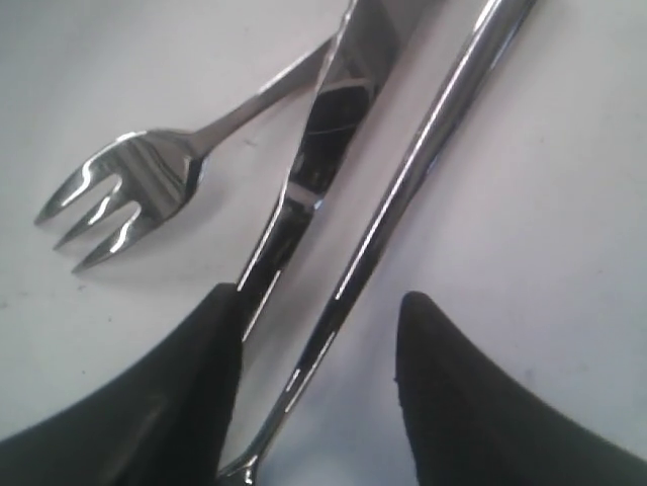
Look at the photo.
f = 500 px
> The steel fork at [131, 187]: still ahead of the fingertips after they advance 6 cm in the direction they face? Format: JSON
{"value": false}
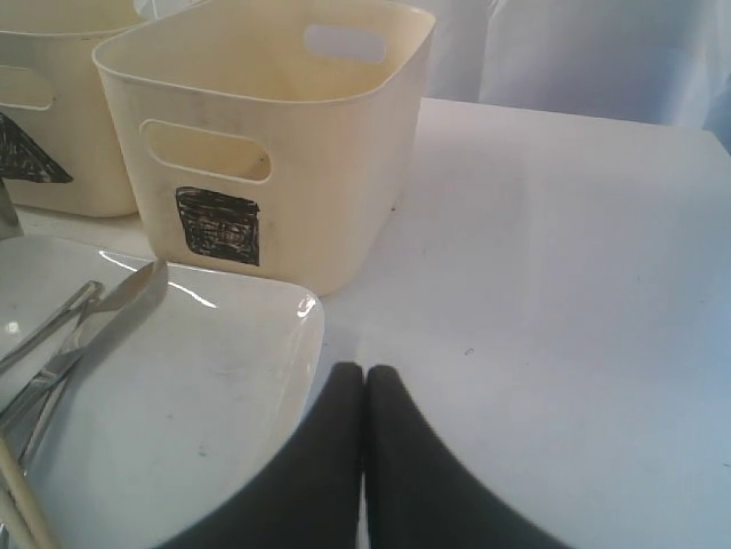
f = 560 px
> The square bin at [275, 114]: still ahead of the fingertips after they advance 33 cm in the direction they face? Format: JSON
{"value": false}
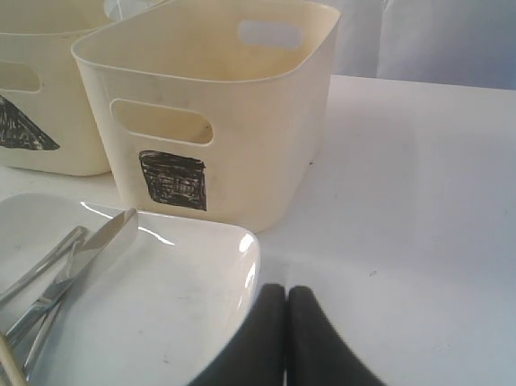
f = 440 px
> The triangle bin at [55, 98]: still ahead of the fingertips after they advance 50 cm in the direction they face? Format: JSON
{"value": false}
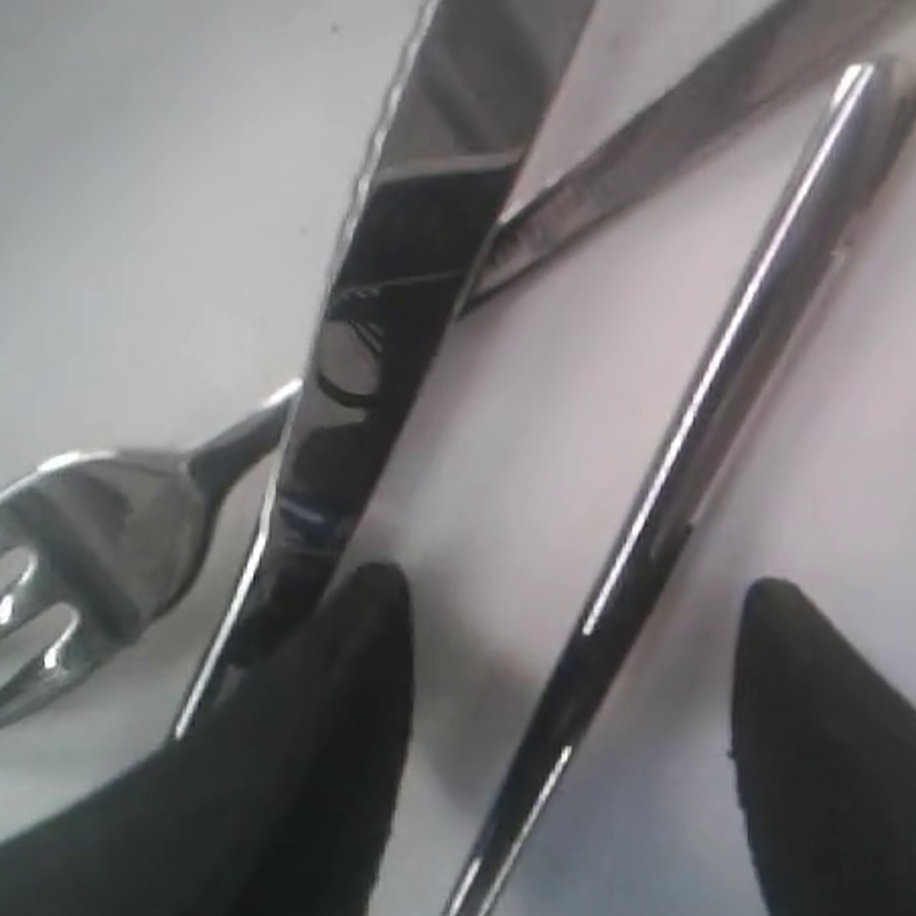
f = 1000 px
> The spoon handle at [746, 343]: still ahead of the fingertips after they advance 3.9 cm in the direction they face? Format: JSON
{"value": false}
